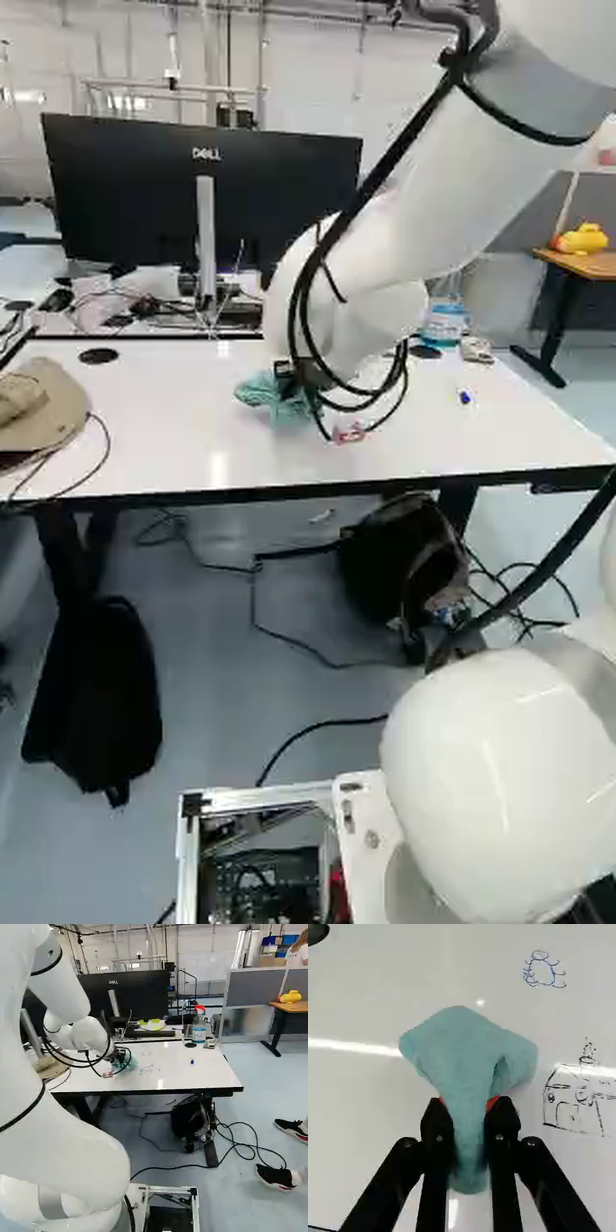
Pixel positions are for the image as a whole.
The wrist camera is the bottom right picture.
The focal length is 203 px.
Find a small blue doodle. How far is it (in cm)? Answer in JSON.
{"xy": [544, 971], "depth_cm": 36.9}
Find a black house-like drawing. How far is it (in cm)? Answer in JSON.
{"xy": [587, 1100], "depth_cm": 26.6}
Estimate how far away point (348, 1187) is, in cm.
23.7
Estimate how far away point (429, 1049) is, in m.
0.183
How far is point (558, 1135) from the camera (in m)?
0.250
